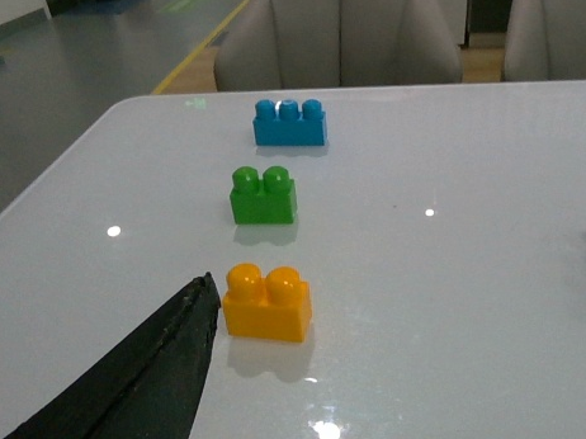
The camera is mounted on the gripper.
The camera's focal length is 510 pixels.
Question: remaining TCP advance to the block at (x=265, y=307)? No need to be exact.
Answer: The block at (x=265, y=307): 21 centimeters.

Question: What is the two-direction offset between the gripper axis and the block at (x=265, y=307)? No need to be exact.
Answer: Go 8 centimeters left and 23 centimeters down.

